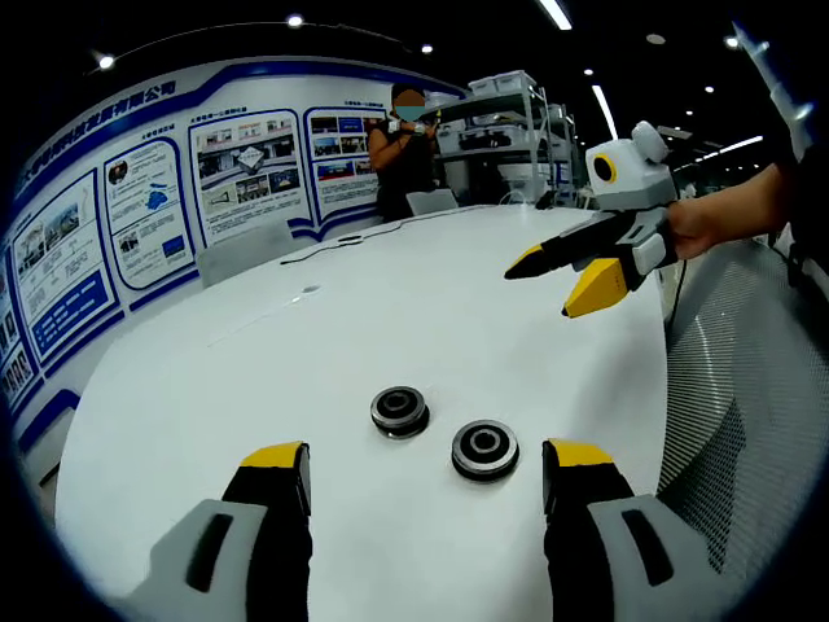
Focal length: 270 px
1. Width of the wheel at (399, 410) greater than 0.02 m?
Yes.
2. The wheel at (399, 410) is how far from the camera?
Approx. 19.2 cm.
